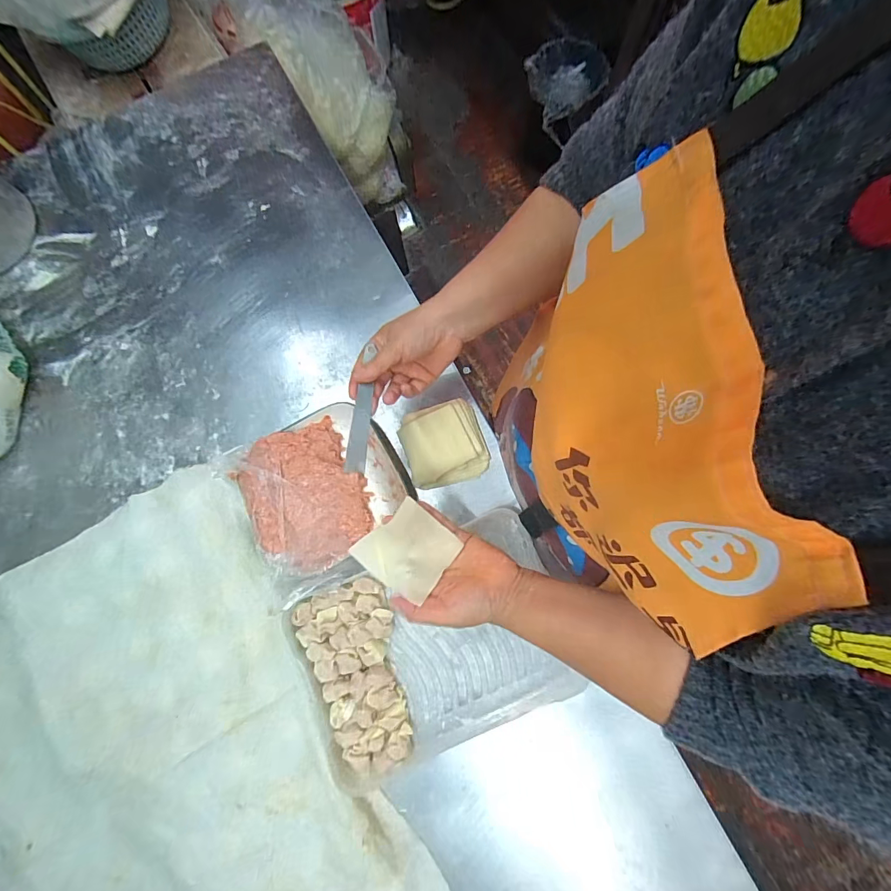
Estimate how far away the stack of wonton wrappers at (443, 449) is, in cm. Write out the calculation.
Endpoints: (406, 458), (483, 433)
Physical span ≈ 10.4 cm
Apparent span = sqrt((483 - 406)^2 + (458 - 433)^2) = 81 px
Focal length ≈ 410 px
Distance from the camera = focal length * physical span / apparent span = 410 * 10.4 / 81 = 52.6 cm
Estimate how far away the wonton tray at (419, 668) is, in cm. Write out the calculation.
Endpoints: (298, 656), (542, 563)
Physical span ≈ 31.3 cm
Apparent span = sqrt((542 - 298)^2 + (656 - 563)^2) = 261 px
Distance from the camera = focal length * physical span / apparent span = 410 * 31.3 / 261 = 49.2 cm
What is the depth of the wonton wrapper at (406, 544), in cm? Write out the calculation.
Endpoints: (358, 540), (427, 598)
Physical span ≈ 8.2 cm
Apparent span = sqrt((427 - 358)^2 + (598 - 540)^2) = 90 px
Distance from the camera = focal length * physical span / apparent span = 410 * 8.2 / 90 = 37.4 cm
